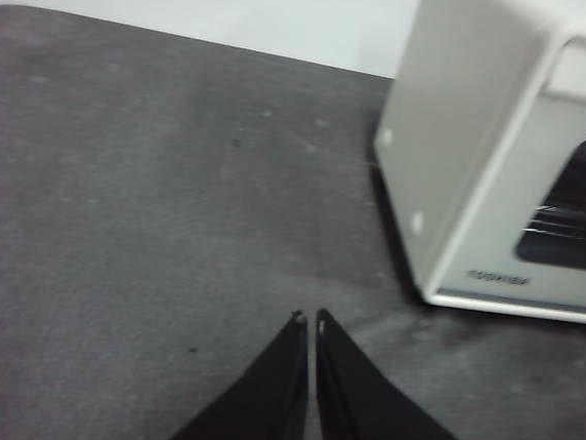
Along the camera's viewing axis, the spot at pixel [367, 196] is 0.441 meters out.
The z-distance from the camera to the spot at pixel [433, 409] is 0.272 meters.
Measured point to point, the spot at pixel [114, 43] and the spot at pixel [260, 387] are 0.640 meters apart.
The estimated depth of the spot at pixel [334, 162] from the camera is 0.483 meters.
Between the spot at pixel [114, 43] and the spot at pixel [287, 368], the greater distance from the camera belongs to the spot at pixel [114, 43].
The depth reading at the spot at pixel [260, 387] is 0.083 meters.
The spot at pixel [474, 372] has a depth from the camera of 0.298 meters.
